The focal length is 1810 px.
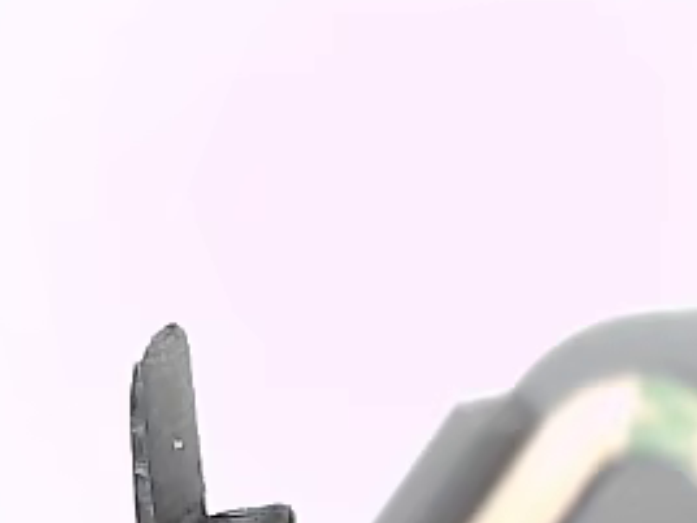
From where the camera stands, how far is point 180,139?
378 mm

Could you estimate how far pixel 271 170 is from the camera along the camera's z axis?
368 mm

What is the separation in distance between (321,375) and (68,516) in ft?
0.24

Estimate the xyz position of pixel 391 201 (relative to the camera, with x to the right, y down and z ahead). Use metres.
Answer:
(0.008, -0.012, 0.356)

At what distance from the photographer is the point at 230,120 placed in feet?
1.22

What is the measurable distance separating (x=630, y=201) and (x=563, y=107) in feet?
0.07

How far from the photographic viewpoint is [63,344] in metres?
0.39

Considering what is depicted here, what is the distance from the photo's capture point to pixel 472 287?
348 millimetres

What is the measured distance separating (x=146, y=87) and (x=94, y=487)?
0.09m

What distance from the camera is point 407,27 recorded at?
35.4 centimetres

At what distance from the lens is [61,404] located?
15.49 inches

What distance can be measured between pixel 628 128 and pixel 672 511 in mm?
78

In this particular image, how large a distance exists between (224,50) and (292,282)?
0.166ft

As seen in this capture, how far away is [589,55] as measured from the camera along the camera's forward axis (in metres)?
0.34

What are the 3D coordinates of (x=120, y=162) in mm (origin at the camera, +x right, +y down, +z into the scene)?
(-49, -21, 385)

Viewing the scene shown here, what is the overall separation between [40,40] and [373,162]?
0.288 feet

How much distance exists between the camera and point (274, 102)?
1.206 feet

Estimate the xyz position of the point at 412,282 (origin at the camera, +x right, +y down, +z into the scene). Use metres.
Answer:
(0.012, 0.004, 0.354)
